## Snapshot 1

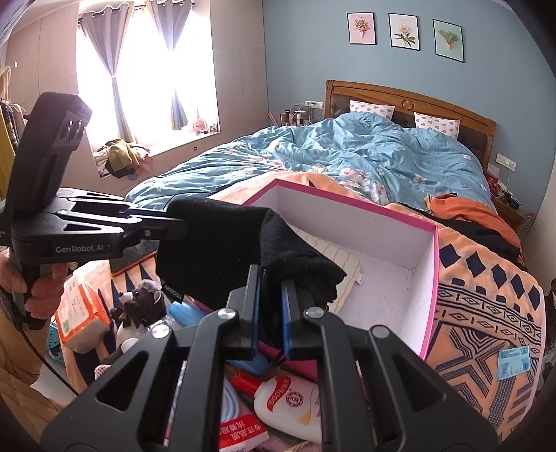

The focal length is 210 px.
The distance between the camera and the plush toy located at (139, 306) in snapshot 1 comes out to 24.5 cm.
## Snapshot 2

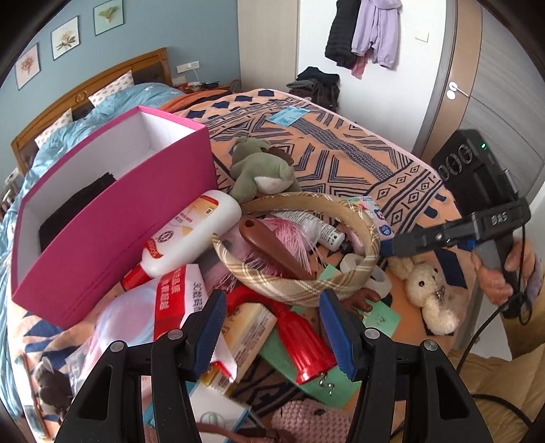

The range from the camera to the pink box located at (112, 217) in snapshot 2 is 15.6 cm.
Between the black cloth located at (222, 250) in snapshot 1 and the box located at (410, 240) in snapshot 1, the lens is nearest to the black cloth.
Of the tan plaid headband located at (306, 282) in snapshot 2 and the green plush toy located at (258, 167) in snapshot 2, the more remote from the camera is the green plush toy.
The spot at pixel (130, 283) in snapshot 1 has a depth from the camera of 33.4 cm.
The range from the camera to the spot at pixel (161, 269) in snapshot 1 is 17.8 cm.
